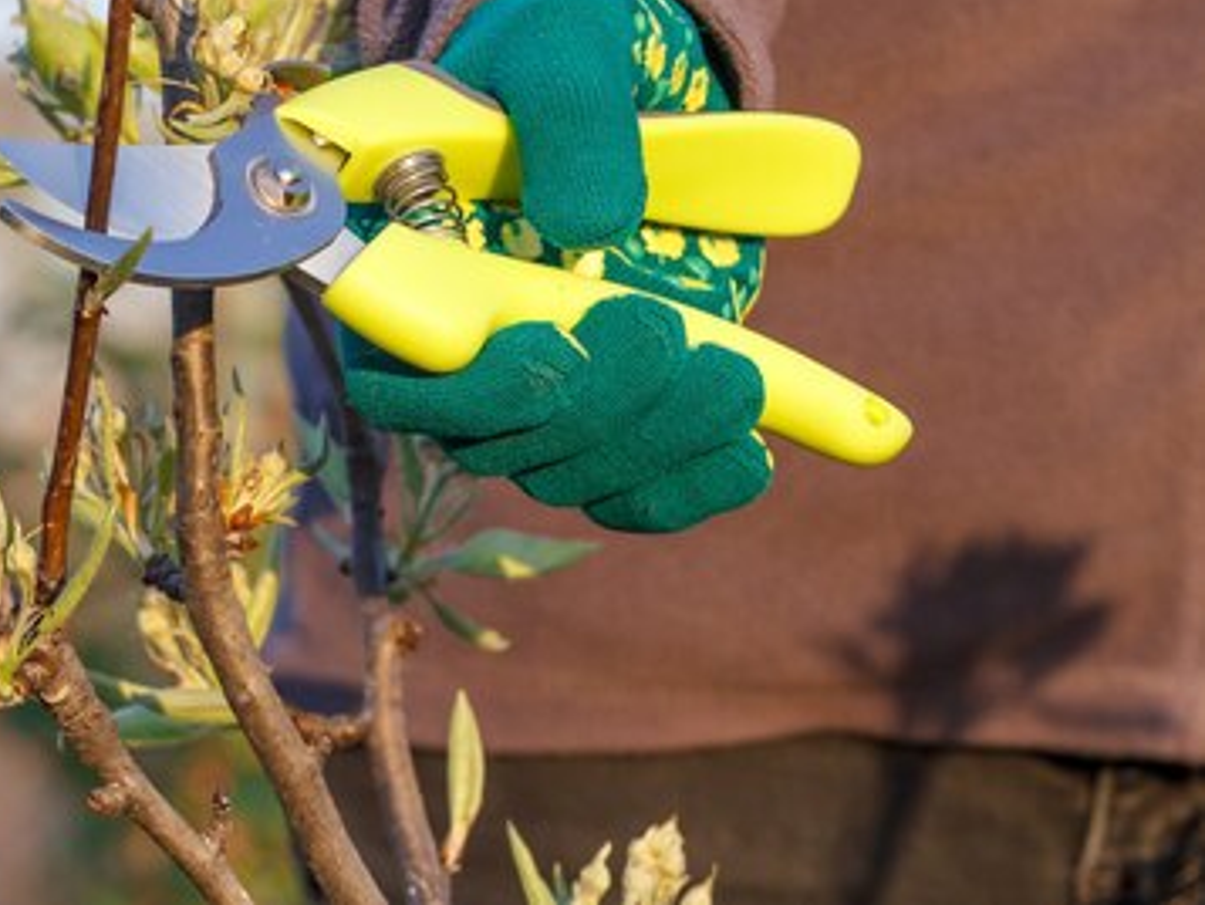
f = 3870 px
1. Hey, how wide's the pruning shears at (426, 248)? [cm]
Roughly 6.0 centimeters.
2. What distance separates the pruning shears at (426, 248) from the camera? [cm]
Roughly 82.3 centimeters.
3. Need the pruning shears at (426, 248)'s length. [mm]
Roughly 203 millimeters.
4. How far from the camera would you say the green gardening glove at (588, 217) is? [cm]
Roughly 80.8 centimeters.
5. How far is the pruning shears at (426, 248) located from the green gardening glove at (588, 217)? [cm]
Roughly 3.7 centimeters.
